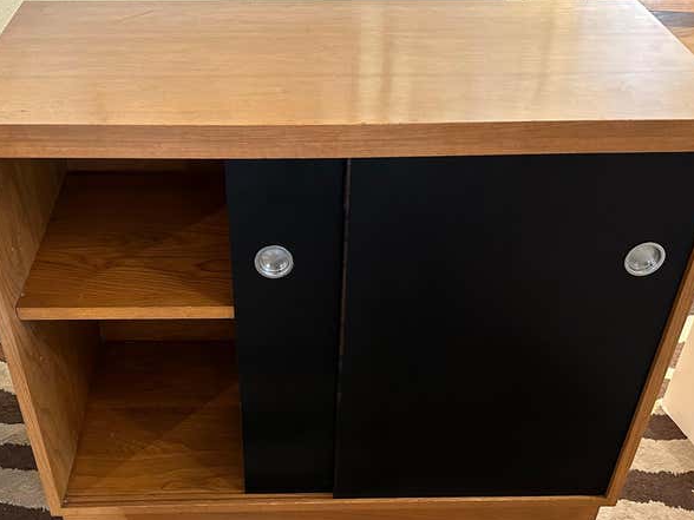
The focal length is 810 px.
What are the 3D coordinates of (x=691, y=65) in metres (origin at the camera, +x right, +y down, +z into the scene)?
(0.39, -0.22, 0.91)

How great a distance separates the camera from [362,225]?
2.79 ft

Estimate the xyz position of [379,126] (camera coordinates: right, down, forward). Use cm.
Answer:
(3, -13, 77)

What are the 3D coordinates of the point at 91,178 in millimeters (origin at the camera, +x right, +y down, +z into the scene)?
(-354, -113, 1124)

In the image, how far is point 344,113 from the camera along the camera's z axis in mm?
792

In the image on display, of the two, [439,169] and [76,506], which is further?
[76,506]

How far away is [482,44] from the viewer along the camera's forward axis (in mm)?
962

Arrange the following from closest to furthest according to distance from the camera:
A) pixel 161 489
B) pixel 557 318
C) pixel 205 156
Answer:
pixel 205 156 < pixel 557 318 < pixel 161 489

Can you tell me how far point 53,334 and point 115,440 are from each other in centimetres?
20

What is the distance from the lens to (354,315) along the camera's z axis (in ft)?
3.02

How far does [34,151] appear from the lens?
0.79 m

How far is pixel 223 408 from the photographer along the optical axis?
124cm

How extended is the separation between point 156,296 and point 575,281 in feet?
1.56

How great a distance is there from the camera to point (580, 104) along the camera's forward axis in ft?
2.69

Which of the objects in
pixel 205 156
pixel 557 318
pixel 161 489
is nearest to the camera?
pixel 205 156

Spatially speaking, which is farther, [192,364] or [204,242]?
[192,364]

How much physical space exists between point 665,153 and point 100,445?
85cm

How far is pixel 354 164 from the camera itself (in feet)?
2.63

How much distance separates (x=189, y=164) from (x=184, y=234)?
160 millimetres

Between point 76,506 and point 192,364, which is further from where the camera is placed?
point 192,364

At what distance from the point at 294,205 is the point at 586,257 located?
1.06 feet

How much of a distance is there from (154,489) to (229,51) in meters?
0.60

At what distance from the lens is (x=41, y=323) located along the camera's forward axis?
1.01 m
